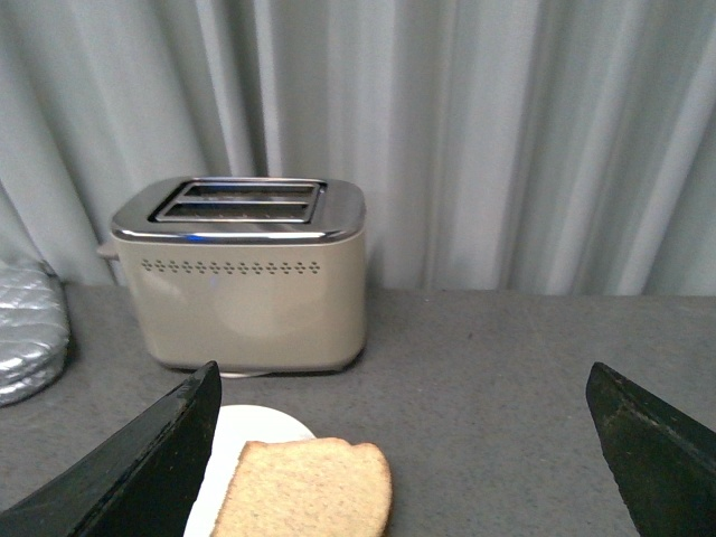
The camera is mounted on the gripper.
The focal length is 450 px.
Query: Does the plate located at (242, 424) come before or after the image centre in a left-to-right scan?
Result: before
Query: Which side edge, left or right, could the toaster reach with the shorter sideways trip?
Result: left
